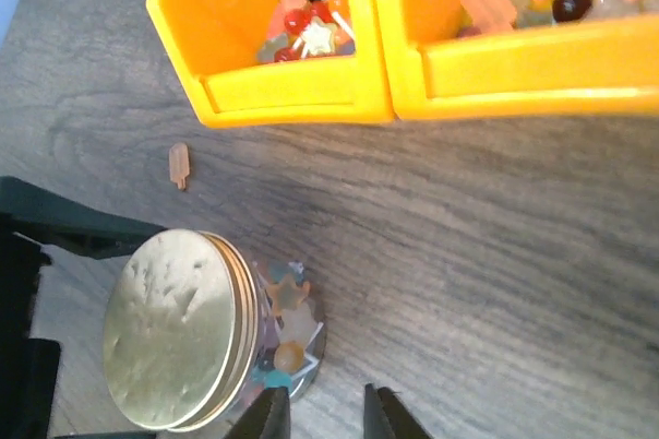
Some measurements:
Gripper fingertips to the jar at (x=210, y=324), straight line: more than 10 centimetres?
No.
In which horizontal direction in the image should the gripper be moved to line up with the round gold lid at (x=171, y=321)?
Left.
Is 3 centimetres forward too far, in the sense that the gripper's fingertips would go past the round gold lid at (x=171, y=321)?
No.
